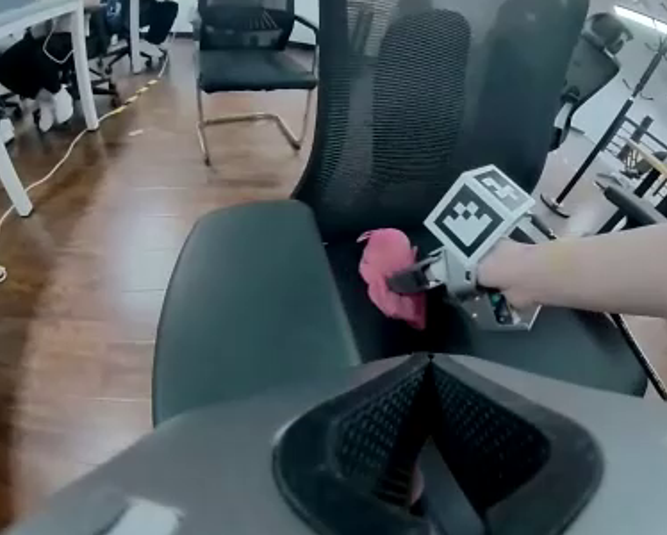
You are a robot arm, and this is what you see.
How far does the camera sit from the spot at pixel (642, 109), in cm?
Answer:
200.8 cm
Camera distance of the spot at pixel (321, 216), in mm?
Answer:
358 mm
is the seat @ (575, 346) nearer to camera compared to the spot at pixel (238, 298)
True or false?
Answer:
False
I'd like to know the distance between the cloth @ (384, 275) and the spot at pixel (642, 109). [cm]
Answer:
569.9 cm
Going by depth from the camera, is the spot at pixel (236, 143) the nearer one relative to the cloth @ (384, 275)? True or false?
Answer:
False
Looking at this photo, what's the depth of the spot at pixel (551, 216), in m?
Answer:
1.394 m
